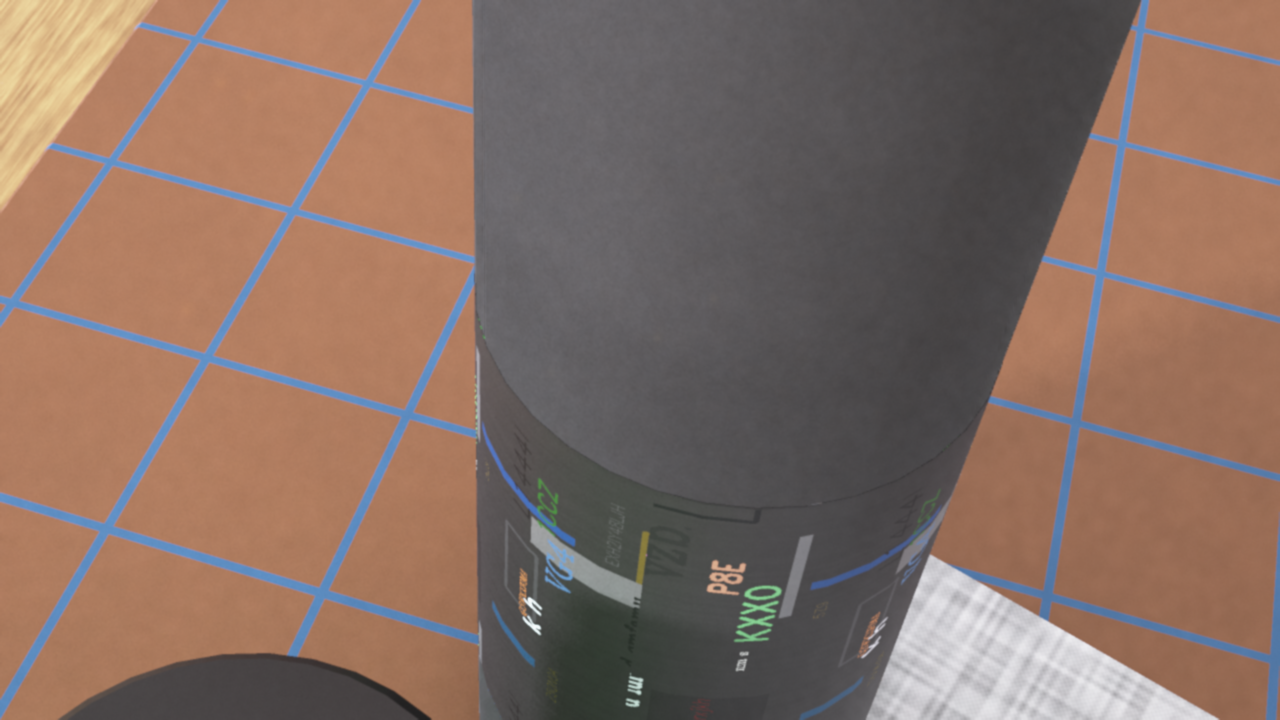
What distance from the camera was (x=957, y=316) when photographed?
0.755ft

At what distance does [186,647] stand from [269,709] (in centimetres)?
16.9

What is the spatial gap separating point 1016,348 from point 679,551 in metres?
0.24

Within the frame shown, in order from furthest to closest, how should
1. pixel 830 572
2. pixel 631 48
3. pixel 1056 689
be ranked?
pixel 1056 689
pixel 830 572
pixel 631 48

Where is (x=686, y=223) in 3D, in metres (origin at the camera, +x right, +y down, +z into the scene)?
(0.006, -0.017, 0.210)

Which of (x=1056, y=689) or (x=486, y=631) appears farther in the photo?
(x=1056, y=689)

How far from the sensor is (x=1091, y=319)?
489 mm

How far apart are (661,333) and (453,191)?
0.28 m

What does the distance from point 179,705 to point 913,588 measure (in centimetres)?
13.5

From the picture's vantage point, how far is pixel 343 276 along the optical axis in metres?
0.48

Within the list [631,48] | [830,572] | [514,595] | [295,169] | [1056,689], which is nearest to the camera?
[631,48]

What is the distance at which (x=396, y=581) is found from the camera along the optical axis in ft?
1.38

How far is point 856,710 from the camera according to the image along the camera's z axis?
338 mm

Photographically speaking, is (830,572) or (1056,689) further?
(1056,689)

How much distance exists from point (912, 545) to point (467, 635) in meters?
0.16

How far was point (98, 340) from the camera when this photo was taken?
1.509 ft

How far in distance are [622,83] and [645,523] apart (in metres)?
0.09

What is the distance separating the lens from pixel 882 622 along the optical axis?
12.06 inches

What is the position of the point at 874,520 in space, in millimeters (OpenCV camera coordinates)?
(37, 25, 267)

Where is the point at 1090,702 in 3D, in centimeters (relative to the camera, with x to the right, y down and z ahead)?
(10.9, 8.3, 41.3)

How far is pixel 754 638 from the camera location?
28.7cm

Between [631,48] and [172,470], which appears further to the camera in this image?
[172,470]

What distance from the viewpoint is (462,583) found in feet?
1.38
